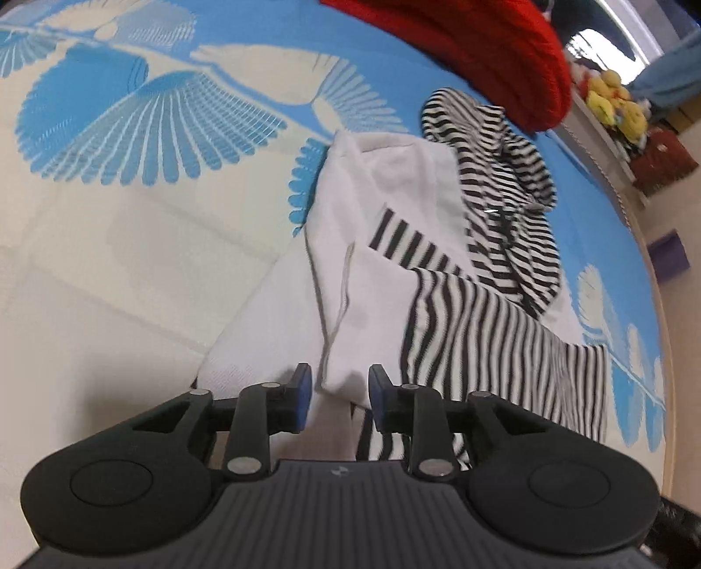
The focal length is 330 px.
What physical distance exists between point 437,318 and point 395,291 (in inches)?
1.60

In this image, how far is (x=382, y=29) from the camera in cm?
45.4

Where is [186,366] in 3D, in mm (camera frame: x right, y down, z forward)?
(-85, 41, 162)

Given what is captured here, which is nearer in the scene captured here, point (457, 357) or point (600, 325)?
point (457, 357)

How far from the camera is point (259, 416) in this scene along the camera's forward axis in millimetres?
81

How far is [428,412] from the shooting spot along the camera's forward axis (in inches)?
3.31

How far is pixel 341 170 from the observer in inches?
9.33

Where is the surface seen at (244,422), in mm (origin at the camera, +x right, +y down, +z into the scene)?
(-25, 34, 77)

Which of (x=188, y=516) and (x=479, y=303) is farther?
(x=479, y=303)

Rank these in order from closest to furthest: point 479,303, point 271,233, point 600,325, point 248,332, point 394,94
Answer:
point 248,332 → point 271,233 → point 479,303 → point 394,94 → point 600,325

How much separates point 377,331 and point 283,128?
0.188 meters

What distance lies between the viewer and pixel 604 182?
0.924 meters

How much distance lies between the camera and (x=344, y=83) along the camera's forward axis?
0.320 meters

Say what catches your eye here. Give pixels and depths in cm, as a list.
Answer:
- small white hoodie [386,280]: 22.6 cm
- bed cover [132,131]: 18.7 cm
- black-and-white striped hood [504,175]: 41.1 cm

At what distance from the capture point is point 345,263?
21.3 cm

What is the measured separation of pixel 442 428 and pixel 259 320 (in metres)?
0.139

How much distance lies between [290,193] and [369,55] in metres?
0.321

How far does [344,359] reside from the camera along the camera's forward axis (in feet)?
0.622
